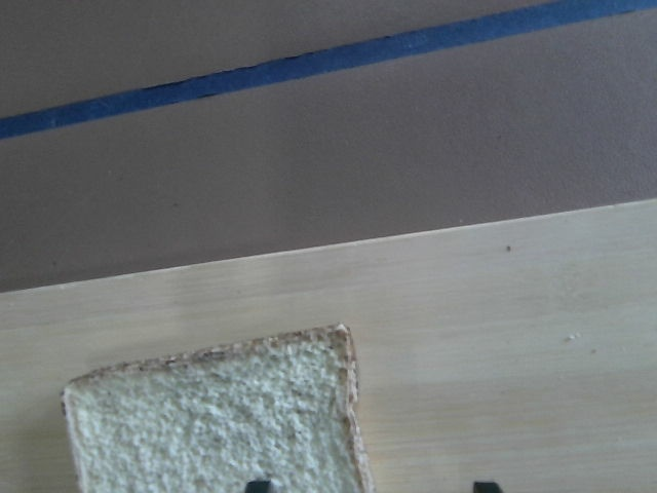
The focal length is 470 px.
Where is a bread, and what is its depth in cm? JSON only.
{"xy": [215, 420], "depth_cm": 17.5}
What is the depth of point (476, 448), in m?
0.167
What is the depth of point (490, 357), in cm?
16.8
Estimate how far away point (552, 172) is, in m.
0.182
